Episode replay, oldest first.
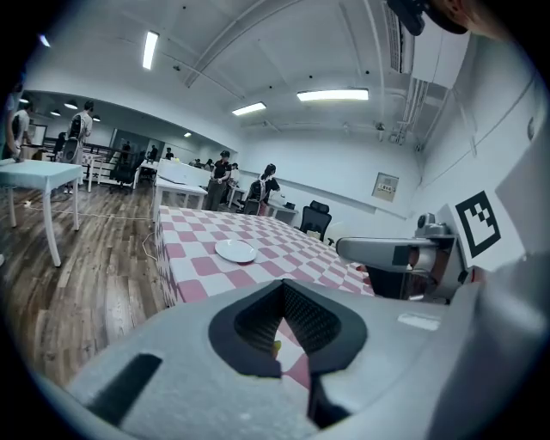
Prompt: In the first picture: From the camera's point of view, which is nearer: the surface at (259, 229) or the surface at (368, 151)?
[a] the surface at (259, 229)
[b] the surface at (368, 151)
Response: a

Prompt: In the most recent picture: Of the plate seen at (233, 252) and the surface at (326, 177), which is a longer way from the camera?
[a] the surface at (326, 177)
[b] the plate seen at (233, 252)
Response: a

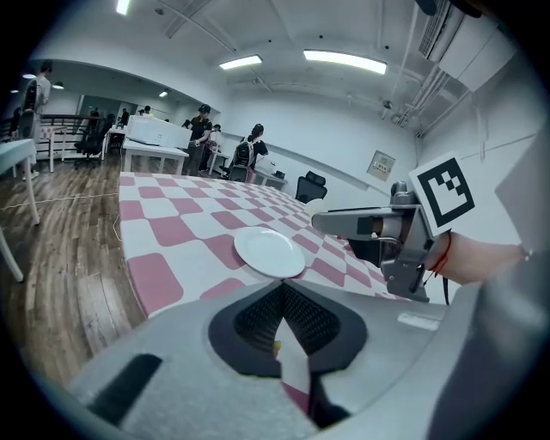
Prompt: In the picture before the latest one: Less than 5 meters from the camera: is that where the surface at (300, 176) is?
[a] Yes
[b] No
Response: a

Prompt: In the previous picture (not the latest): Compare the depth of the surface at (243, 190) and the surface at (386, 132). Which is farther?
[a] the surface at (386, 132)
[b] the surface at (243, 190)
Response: b

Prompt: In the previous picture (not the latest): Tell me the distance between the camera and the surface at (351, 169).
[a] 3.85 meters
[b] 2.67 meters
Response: b

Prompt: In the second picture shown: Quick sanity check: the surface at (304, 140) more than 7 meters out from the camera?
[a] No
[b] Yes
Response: a

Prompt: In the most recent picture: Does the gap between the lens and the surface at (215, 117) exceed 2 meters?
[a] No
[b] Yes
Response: b

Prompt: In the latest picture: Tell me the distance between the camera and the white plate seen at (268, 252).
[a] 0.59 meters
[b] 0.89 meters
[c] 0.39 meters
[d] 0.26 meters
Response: d

